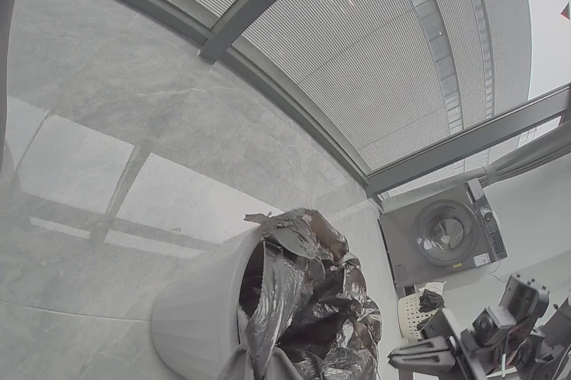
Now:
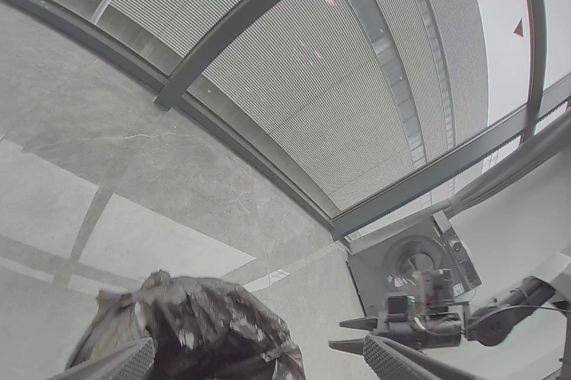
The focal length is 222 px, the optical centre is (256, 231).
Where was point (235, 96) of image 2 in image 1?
[279, 50]
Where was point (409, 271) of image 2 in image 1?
[439, 235]
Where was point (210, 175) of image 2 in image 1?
[258, 129]
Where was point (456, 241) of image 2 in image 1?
[488, 211]
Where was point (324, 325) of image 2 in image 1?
hidden
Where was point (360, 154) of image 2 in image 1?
[400, 113]
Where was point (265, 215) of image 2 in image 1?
[307, 169]
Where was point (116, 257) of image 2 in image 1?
[186, 207]
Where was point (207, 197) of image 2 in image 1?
[257, 150]
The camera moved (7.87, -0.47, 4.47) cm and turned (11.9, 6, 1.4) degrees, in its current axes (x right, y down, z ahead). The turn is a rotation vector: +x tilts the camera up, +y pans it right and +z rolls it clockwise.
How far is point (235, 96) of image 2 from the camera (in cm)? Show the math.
Same point in image 1: (279, 50)
Lens distortion: too large to triangulate
Depth ~ 84.4 cm
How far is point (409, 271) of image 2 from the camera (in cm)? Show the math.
Same point in image 1: (439, 235)
Lens distortion: too large to triangulate
Depth ~ 136.8 cm
